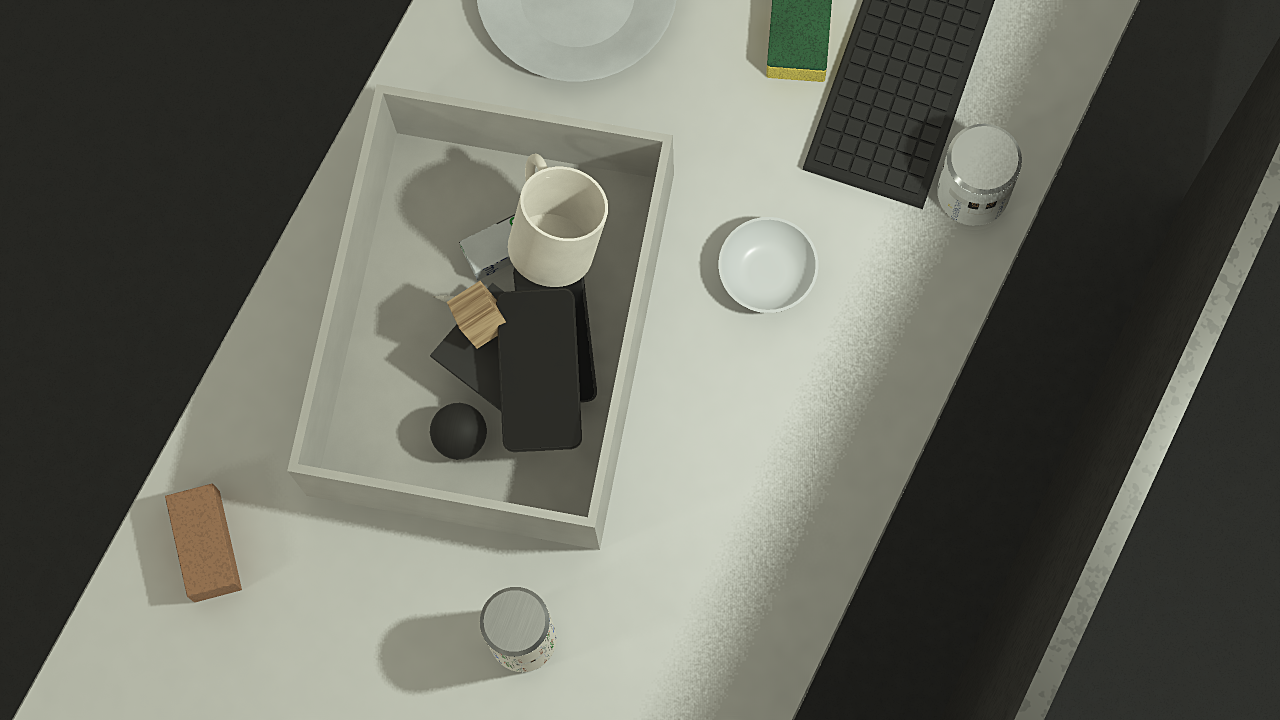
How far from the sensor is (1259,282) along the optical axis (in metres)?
3.396

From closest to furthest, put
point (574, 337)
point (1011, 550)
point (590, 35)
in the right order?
1. point (574, 337)
2. point (590, 35)
3. point (1011, 550)

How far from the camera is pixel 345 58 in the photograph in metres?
3.510

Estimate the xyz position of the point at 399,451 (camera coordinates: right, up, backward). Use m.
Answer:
(-0.242, -0.092, -2.505)

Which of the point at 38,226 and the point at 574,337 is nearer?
the point at 574,337

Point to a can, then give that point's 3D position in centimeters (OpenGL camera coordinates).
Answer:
(518, 629), at (-11.4, -25.3, -233.8)

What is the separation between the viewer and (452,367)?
247.0 cm

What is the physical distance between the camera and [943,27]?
8.499 feet

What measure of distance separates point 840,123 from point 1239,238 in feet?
2.204

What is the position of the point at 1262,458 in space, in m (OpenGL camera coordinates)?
(0.833, -0.132, -3.335)

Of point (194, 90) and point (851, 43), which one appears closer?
point (851, 43)

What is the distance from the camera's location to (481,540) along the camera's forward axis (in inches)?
97.78

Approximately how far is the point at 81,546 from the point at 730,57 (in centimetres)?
125.6

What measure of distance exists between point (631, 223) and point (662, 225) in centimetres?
3.7

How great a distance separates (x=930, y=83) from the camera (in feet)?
8.449

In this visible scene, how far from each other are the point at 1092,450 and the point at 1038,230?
33.12 inches

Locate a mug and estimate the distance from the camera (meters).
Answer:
(556, 224), 2.506 meters

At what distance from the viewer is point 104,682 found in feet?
8.061

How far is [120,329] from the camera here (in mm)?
3419
